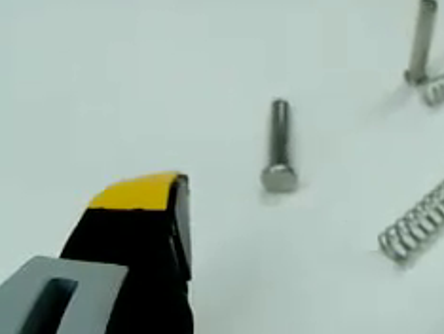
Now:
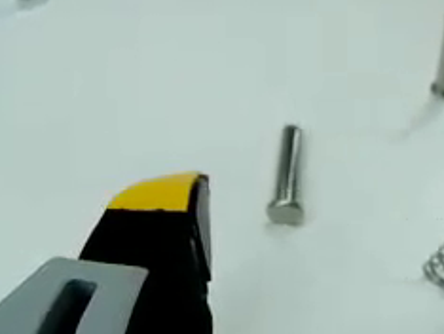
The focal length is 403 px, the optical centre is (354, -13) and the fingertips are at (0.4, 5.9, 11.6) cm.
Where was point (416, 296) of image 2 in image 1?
[379, 272]
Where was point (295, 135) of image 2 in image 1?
[281, 109]
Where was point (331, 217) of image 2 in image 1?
[318, 186]
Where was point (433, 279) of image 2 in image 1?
[388, 253]
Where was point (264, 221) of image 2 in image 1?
[258, 187]
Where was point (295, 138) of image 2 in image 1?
[282, 112]
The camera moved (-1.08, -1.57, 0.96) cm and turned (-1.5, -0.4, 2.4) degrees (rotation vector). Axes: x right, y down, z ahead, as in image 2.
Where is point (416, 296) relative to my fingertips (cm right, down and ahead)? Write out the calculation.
In image 1: (379, 272)
Lens distortion: too large to triangulate
Depth ≈ 12.7 cm
Right of the camera ≈ 2.5 cm
Down from the camera ≈ 12.6 cm
Offset = (right, down, depth) − fingertips = (2.5, 12.6, 12.7) − (0.4, 5.9, 11.6) = (2.1, 6.7, 1.1) cm
Would closing now pinch that exact spot? no
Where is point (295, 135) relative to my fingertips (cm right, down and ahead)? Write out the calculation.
In image 1: (281, 109)
Lens distortion: small
Corrected for the turn = (281, 109) rotated by (1.5, 0.4, -2.4) degrees = (289, 100)
Shift in y = 100 − 135 = -35 px
Pixels from centre = 100 − (-13) = 113 px
Depth = (focal length × move down − pixels from centre × move ahead) ÷ shift = (403 × (-1.57) − 113 × 0.96) ÷ (-35) = (-632.71 − 108.48) ÷ (-35) = -741.19 ÷ (-35) = 21.2 cm
Right of the camera ≈ -3.3 cm
Down from the camera ≈ 8.3 cm
Offset = (right, down, depth) − fingertips = (-3.3, 8.3, 21.2) − (0.4, 5.9, 11.6) = (-3.7, 2.4, 9.6) cm
Would closing now pinch that exact spot? no
